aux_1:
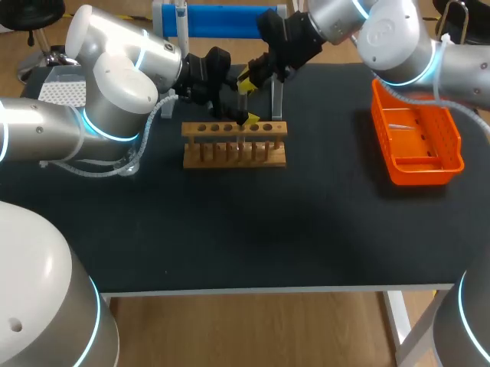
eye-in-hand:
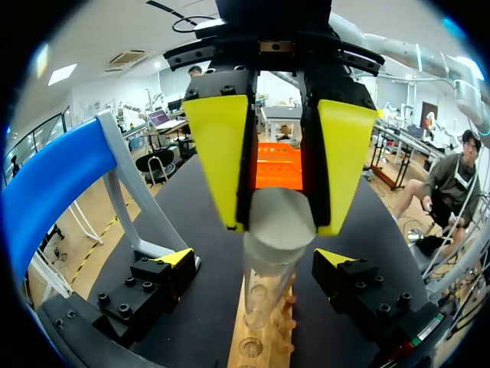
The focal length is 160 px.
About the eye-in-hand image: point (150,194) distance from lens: 0.183 m
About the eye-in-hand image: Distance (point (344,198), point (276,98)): 5.112 m
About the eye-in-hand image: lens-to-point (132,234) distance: 0.246 m
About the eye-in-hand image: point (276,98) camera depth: 4.290 m
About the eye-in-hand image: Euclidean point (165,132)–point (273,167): 1.639 m
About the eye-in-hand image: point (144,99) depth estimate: 4.032 m
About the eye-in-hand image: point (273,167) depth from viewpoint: 0.391 m
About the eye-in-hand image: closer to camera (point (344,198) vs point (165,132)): point (344,198)
